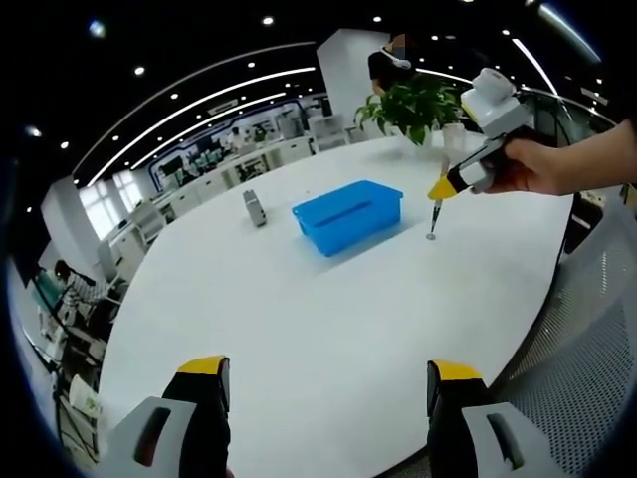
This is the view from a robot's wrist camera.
Is the gap between the camera and the surface at [271, 173] smaller than 30in?
no
Tell me the distance from the camera to the white bench located at [300, 330]. In inches, please.
9.2in
farther from camera: the tweezers located at [435, 211] than the surface at [397, 239]?
no
need distance the white bench located at [300, 330] to the tweezers located at [435, 211]
In inches, please.
9.7in
Say the depth of the surface at [437, 255]. In inches, please.
10.7in
distance camera the surface at [487, 211]
In inches, please.
12.8in
I need the actual distance from the surface at [487, 211] to the surface at [464, 178], not the on-screen one. In inches, please.
7.8in
